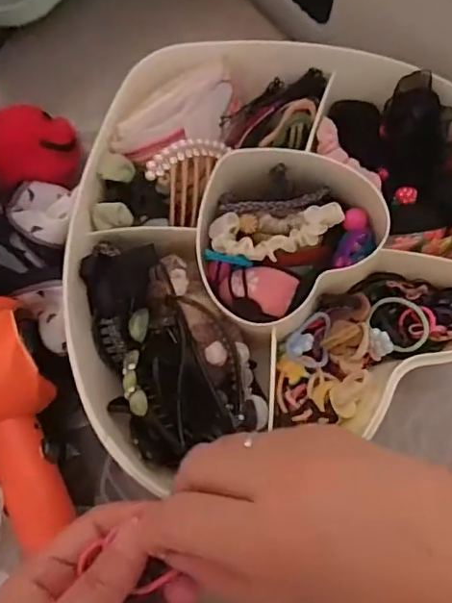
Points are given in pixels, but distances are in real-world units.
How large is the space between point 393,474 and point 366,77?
0.26 meters

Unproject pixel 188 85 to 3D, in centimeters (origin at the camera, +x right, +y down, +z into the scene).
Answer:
(-2.0, -13.1, 33.9)

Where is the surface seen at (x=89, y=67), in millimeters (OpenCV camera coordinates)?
(-104, -184, 450)

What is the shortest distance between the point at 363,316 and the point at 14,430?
21.2 cm

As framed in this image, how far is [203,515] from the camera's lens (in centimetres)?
19.4

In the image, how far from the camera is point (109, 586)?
0.729 feet

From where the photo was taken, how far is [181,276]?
0.33 metres

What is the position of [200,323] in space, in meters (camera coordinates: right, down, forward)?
(-0.012, 0.013, 0.307)

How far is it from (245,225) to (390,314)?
0.347ft

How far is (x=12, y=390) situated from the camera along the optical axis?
0.999 ft

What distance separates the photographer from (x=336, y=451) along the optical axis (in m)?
0.19

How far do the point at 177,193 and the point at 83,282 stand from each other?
78 millimetres

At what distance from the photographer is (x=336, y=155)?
326 millimetres

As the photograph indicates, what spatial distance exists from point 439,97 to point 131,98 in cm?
19.0

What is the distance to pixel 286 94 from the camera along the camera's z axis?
13.93 inches

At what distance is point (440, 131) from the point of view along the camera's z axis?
0.33 meters

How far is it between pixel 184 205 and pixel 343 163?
102mm

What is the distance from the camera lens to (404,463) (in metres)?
0.19
